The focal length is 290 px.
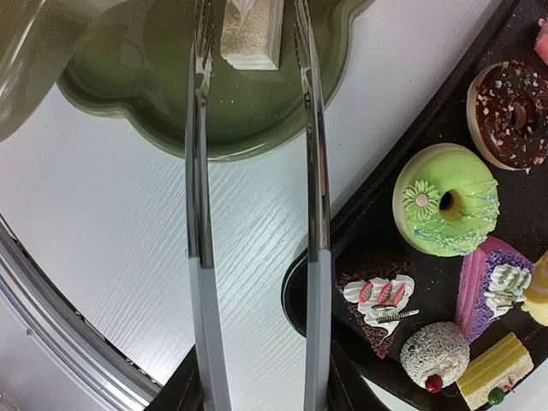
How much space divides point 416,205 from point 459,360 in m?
0.126

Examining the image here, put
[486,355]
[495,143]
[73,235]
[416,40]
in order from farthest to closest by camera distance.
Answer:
1. [73,235]
2. [486,355]
3. [416,40]
4. [495,143]

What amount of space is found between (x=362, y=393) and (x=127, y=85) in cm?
22.7

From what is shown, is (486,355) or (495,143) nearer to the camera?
(495,143)

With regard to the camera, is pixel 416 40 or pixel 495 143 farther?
pixel 416 40

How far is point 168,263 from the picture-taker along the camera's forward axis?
219 millimetres

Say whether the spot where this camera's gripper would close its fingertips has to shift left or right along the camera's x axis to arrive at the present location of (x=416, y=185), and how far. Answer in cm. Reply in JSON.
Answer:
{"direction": "right", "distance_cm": 7.8}

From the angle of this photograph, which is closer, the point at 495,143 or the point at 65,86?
the point at 495,143

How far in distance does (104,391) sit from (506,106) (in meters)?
0.457

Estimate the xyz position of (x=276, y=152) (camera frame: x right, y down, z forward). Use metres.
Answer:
(0.005, -0.034, 0.186)

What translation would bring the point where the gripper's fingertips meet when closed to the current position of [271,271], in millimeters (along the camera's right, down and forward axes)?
(3, -6, 110)

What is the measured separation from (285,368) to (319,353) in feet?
0.590

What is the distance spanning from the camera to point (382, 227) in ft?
0.596

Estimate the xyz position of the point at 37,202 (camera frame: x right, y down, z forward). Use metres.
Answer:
(-0.237, -0.004, 0.238)

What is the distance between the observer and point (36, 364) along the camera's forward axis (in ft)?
0.984

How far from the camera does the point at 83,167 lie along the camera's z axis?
0.217 meters

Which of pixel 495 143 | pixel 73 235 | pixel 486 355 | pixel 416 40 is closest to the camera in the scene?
pixel 495 143

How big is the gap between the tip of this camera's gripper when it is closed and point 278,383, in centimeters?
16.9

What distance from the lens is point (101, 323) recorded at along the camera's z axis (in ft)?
0.832

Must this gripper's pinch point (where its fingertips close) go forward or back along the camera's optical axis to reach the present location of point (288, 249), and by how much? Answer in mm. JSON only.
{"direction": "forward", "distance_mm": 105}

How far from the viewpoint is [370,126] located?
0.561ft

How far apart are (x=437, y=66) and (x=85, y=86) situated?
262 mm

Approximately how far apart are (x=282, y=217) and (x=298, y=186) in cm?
2.3

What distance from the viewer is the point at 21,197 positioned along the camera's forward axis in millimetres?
243

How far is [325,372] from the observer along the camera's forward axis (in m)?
0.070

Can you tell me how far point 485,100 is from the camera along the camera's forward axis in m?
0.127

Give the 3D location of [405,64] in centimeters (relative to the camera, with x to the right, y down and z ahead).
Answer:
(8.7, -8.9, 15.8)
